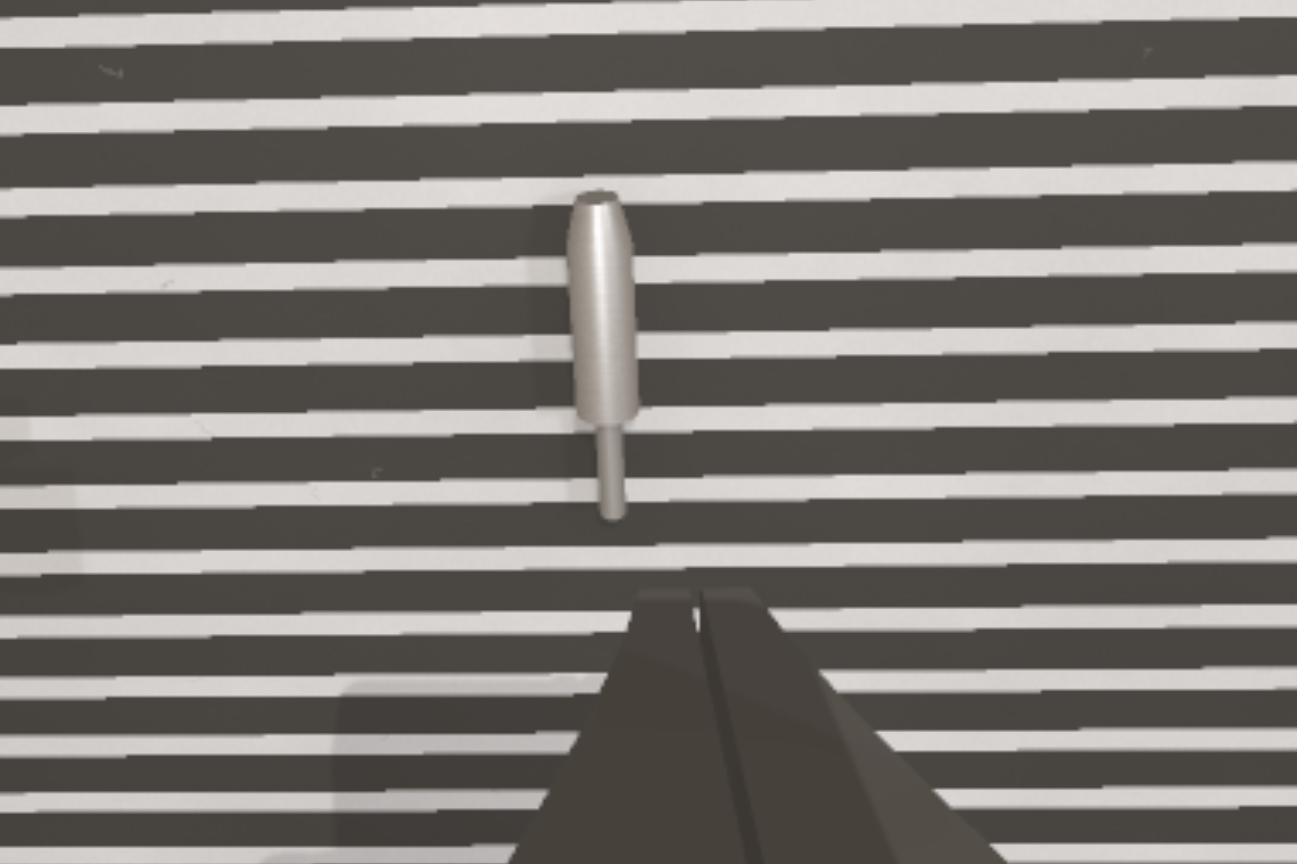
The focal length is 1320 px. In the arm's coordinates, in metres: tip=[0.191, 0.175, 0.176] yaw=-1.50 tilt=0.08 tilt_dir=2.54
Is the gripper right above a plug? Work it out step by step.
Plug: at (602, 332)
Spot straight below the gripper: (656, 198)
Error right in the image ≈ -0.007 m
Error up in the image ≈ -0.017 m
Image right, in the arm's axes = (cos(yaw), sin(yaw)) = (cos(-1.50), sin(-1.50)) = (0.071, -0.997)
Image up, in the arm's axes = (-sin(yaw), cos(yaw)) = (0.997, 0.071)
Move = error right * image right + error up * image up = -0.007 * (0.071, -0.997) + (-0.017) * (0.997, 0.071) = (-0.017, 0.006) m
New position = tip + move = (0.191, 0.175) + (-0.017, 0.006) = (0.174, 0.181) m
Length of the move = sqrt((-0.017)^2 + 0.006^2) = 0.018 m
Lined up (within 0.02 m)? 0.018 < 0.02, so yes
